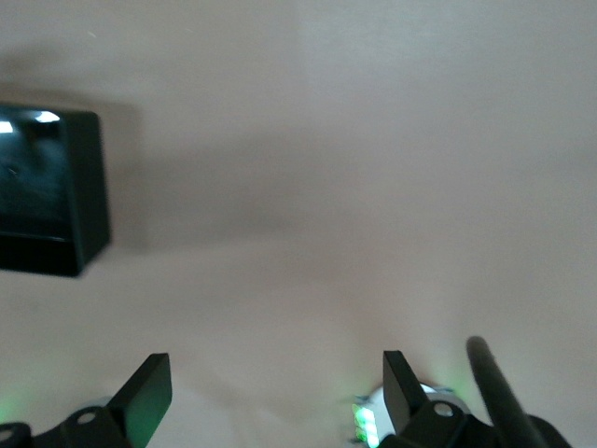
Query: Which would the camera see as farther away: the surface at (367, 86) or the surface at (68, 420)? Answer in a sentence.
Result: That would be the surface at (367, 86).
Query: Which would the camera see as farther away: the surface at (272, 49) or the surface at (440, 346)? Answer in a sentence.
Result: That would be the surface at (440, 346).
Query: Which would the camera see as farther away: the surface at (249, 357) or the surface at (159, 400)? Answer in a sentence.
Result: That would be the surface at (249, 357).
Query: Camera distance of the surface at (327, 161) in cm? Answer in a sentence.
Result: I'd estimate 55.4cm.
